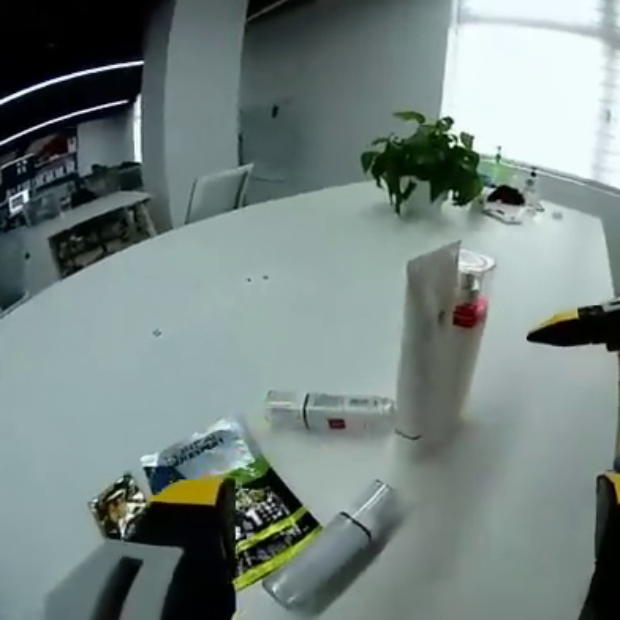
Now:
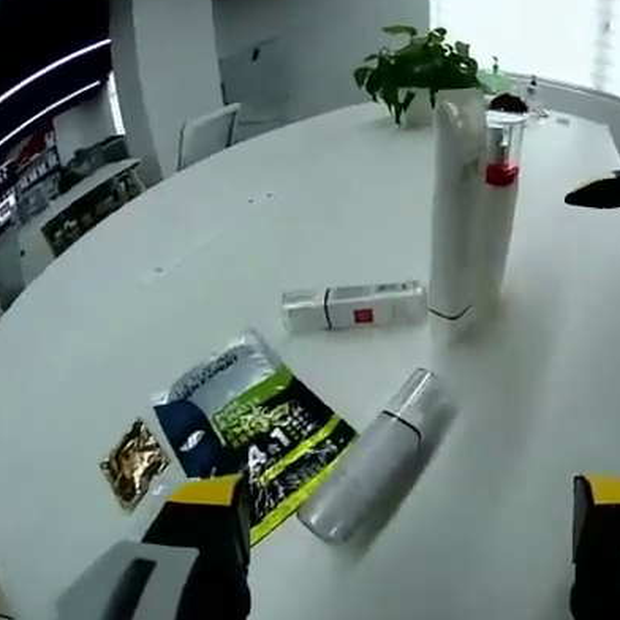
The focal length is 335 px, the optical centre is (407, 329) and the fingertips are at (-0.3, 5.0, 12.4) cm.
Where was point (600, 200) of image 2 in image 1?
[560, 338]
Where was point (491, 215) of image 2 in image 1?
[455, 354]
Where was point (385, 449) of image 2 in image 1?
[340, 543]
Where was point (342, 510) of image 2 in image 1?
[299, 584]
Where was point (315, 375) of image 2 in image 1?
[289, 470]
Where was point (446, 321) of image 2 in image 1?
[408, 440]
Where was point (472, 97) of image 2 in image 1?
[441, 257]
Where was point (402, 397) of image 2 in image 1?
[359, 502]
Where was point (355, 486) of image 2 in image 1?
[312, 567]
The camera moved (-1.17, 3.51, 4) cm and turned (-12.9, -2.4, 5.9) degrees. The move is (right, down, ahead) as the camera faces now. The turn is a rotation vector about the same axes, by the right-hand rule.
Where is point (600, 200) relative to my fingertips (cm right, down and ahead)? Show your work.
In image 1: (560, 338)
Lens distortion: too large to triangulate
Estimated depth ~ 21.6 cm
Right of the camera ~ 15.1 cm
Down from the camera ~ -10.1 cm
From the fingertips = (right, down, depth) - fingertips = (15.1, -10.1, 21.6) - (-0.3, 5.0, 12.4) = (15.4, -15.1, 9.2) cm
Between the fingers? no
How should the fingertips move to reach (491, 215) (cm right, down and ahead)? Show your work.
In image 1: (455, 354)
Lens distortion: too large to triangulate
Estimated depth ~ 23.1 cm
Right of the camera ~ 6.2 cm
Down from the camera ~ -8.4 cm
From the fingertips = (right, down, depth) - fingertips = (6.2, -8.4, 23.1) - (-0.3, 5.0, 12.4) = (6.5, -13.4, 10.7) cm
Between the fingers? no
